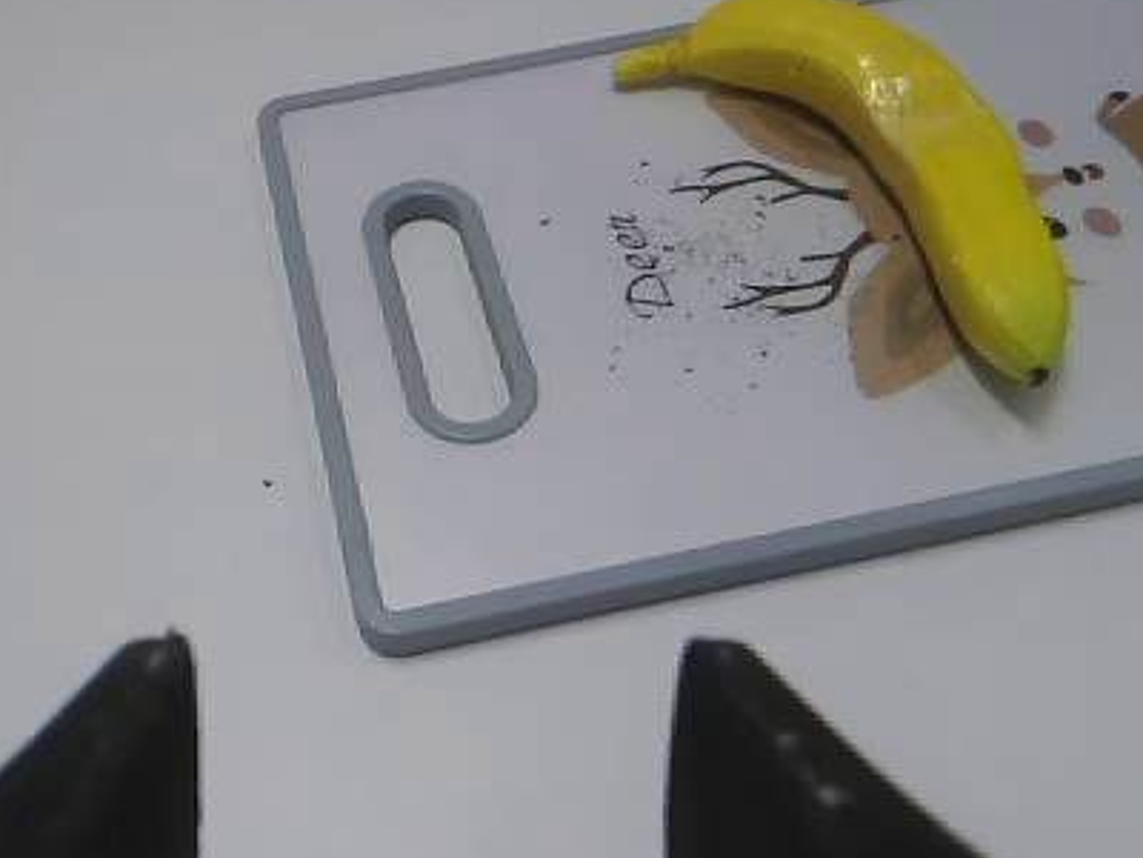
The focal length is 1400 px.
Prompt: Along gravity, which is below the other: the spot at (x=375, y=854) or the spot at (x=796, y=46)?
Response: The spot at (x=375, y=854).

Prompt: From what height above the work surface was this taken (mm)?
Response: Approx. 340 mm.

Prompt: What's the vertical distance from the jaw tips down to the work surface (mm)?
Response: Approx. 226 mm.

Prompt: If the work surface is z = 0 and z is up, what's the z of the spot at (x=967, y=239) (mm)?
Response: Approx. 33 mm.

